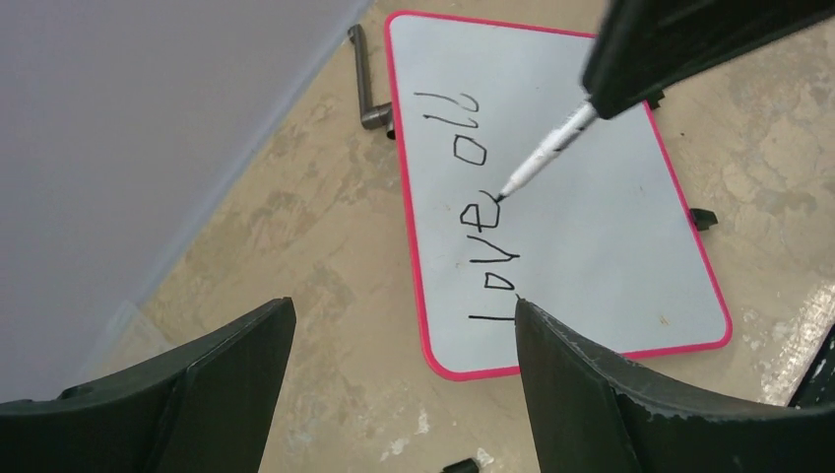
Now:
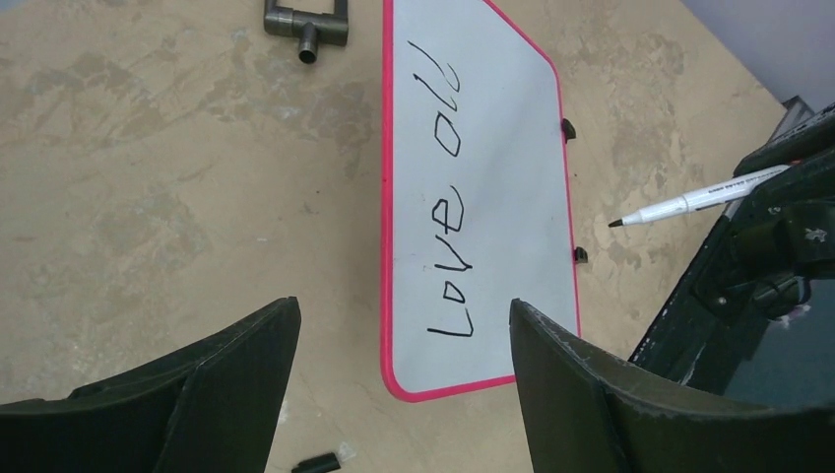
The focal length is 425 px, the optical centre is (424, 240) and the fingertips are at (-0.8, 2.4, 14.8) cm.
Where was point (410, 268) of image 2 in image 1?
[441, 267]
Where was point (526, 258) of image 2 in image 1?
[603, 236]
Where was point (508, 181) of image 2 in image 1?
[559, 168]
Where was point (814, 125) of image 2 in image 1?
out of view
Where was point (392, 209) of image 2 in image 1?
[414, 223]
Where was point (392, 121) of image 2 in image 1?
[405, 156]
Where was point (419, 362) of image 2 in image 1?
[463, 345]
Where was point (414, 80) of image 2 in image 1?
[424, 119]
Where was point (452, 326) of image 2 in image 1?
[500, 312]
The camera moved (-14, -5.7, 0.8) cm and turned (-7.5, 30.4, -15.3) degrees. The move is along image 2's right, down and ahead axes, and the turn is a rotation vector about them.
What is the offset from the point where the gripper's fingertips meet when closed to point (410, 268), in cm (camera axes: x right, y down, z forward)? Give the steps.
In image 1: (441, 267)
Lens distortion: small
With the camera's turn undone = (441, 267) rotated by (7.5, -30.4, 15.3) degrees = (199, 181)
Shift in x = 199 − 410 = -211 px
Pixels from centre = 199 − 424 = -225 px
Depth = (focal length × move right − pixels from centre × move ahead) / shift = (425 × (-14) − (-225) × 0.8) / (-211) = (-5950 − (-180)) / (-211) = -5770 / (-211) = 27.3 cm
Right of the camera = (x − centre x) × depth / focal length = (410 − 424) × 27.3 / 425 = -0.9 cm
Down from the camera = (y − centre y) × depth / focal length = (268 − 240) × 27.3 / 425 = 1.8 cm
From the fingertips = (right, down, depth) − fingertips = (-0.9, 1.8, 27.3) − (-0.8, 2.4, 14.8) = (-0.1, -0.6, 12.5) cm
Between the fingers? no
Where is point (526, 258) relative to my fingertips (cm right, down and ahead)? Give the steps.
In image 1: (603, 236)
Lens distortion: small
With the camera's turn undone = (603, 236) rotated by (7.5, -30.4, 15.3) degrees = (373, 197)
Shift in x = 373 − 526 = -153 px
Pixels from centre = 373 − 424 = -51 px
Depth = (focal length × move right − pixels from centre × move ahead) / shift = (425 × (-14) − (-51) × 0.8) / (-153) = (-5950 − (-40.8)) / (-153) = -5909.2 / (-153) = 38.6 cm
Right of the camera = (x − centre x) × depth / focal length = (526 − 424) × 38.6 / 425 = 9.3 cm
Down from the camera = (y − centre y) × depth / focal length = (258 − 240) × 38.6 / 425 = 1.6 cm
From the fingertips = (right, down, depth) − fingertips = (9.3, 1.6, 38.6) − (-0.8, 2.4, 14.8) = (10.1, -0.8, 23.8) cm
Between the fingers? no
